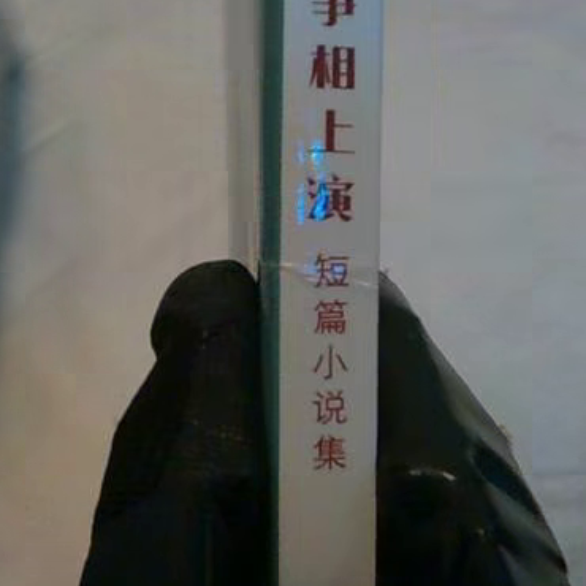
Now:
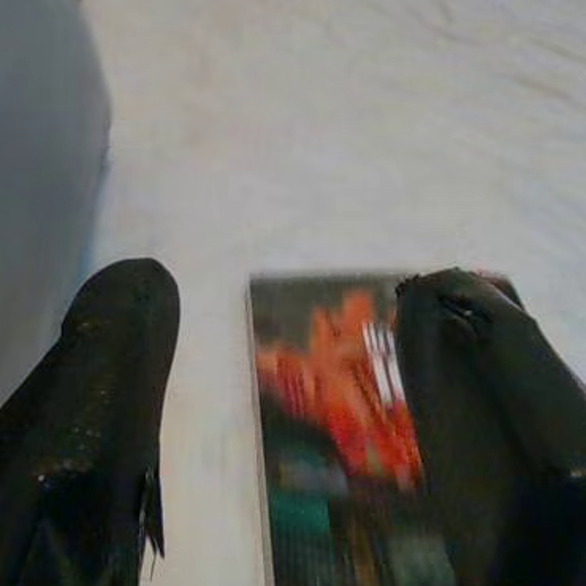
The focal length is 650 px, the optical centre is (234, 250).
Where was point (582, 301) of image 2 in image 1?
[448, 64]
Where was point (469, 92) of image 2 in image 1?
out of view
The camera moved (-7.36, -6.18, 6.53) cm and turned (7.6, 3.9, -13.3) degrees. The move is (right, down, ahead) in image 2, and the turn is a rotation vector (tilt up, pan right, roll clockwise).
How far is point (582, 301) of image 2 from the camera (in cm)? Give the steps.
In image 1: (448, 64)
Lens distortion: small
Corrected for the turn = (448, 64) rotated by (-7.6, -3.9, 13.3) degrees = (421, 203)
Disparity in x = 421 − 582 = -161 px
Pixels from centre = 421 − 234 = 187 px
Depth = (focal length × move right − pixels from centre × move ahead) ÷ disparity = (650 × (-7.36) − 187 × 6.53) ÷ (-161) = (-4784 − 1221.11) ÷ (-161) = -6005.11 ÷ (-161) = 37.3 cm
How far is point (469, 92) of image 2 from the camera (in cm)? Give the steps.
In image 1: out of view, so can't triangulate
Estimated depth ≈ 58.3 cm
